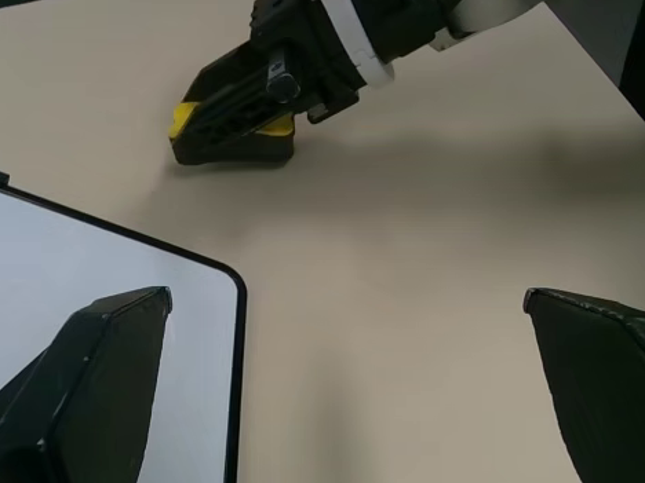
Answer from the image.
Q: How far off is the surface at <51, 358> from whoever took this picture?
A: ~6.6 centimeters
Q: Next: the surface at <578, 252> or the surface at <269, 409>, which is closer to the camera?
A: the surface at <269, 409>
Q: Answer this for the image: the surface at <633, 350> closer to the camera than the surface at <328, 456>? Answer yes or no.
A: yes
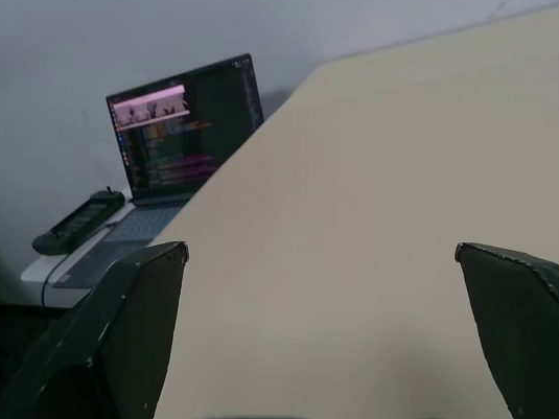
Q: How far off is the surface at <145, 169> from whoever took this picture?
A: ~87.8 centimeters
Q: Next: the surface at <184, 219> or the surface at <156, 266>, which is closer to the camera?
A: the surface at <156, 266>
Q: Answer this for the image: the surface at <130, 161> closer to the camera than the surface at <155, 371>? Answer yes or no.
A: no
